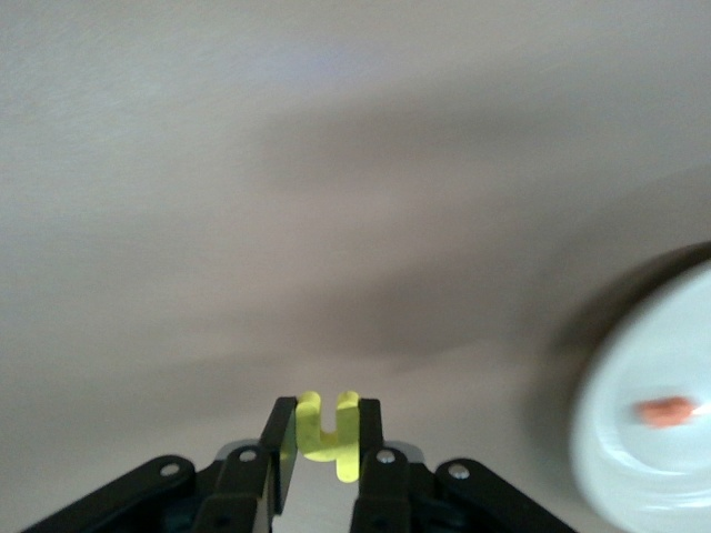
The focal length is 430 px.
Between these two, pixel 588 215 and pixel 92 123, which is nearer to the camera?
pixel 92 123

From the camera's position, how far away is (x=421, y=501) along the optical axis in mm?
106

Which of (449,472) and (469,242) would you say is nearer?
(449,472)

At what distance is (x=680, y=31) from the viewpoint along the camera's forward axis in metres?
0.183

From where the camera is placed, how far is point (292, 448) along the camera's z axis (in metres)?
0.149

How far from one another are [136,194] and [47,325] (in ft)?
0.281

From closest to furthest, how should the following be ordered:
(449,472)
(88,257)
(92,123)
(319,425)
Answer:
(449,472), (319,425), (92,123), (88,257)

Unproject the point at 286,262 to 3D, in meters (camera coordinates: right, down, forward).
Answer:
(-0.035, -0.003, 0.210)

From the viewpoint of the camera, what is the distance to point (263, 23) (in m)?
0.173

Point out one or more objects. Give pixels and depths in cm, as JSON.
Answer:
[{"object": "beige plate", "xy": [632, 476], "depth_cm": 26.1}, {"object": "orange letter", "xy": [666, 412], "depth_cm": 24.3}]

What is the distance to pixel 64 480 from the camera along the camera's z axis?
9.80 inches

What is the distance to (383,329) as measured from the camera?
226 millimetres

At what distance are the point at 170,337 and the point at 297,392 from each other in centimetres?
7.3

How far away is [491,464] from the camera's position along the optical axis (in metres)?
0.263

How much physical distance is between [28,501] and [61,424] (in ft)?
0.205

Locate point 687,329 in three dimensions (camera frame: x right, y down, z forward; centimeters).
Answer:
(17.7, 3.3, 22.9)

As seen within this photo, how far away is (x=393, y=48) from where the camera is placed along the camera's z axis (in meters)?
0.179

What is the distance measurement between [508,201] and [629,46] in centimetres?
8.1
